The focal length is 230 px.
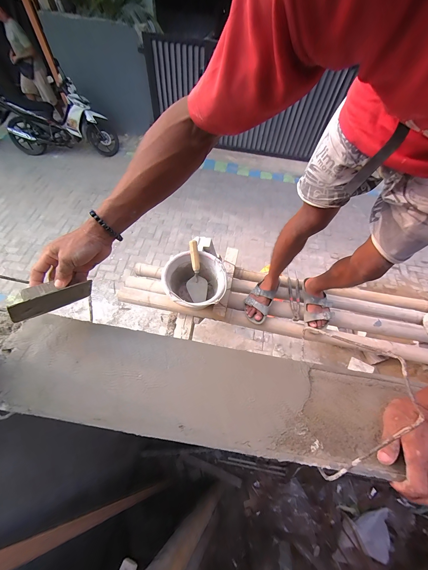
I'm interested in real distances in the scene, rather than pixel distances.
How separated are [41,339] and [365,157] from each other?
2.335 feet

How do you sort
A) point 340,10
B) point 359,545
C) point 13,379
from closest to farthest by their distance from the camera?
point 340,10 → point 13,379 → point 359,545

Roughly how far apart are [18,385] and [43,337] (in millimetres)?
78

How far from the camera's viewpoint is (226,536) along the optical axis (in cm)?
134.4

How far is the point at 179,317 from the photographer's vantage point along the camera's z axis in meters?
1.01

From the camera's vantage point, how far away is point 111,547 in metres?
1.31

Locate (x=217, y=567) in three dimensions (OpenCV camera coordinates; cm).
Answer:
(2.2, 157.4, 126.5)

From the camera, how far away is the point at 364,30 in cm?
16.9

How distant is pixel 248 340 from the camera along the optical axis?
94.50 inches

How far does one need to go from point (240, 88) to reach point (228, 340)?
2.35 m

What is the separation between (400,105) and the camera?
0.702 feet

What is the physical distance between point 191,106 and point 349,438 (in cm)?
53.6

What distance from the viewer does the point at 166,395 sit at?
36.2 centimetres

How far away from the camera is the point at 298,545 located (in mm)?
1165

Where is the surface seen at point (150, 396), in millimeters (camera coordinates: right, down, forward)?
(-100, 176, 358)

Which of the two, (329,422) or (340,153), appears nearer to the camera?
(329,422)

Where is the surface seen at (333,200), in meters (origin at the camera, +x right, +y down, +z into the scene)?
(0.297, -0.209, 0.565)

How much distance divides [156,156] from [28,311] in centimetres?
30.0

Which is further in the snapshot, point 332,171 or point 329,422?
point 332,171

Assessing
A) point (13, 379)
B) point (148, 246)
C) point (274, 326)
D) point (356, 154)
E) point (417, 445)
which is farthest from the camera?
point (148, 246)

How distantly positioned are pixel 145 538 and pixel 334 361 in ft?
6.61

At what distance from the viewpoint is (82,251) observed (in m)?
0.35

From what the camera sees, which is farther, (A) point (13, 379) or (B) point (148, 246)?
(B) point (148, 246)
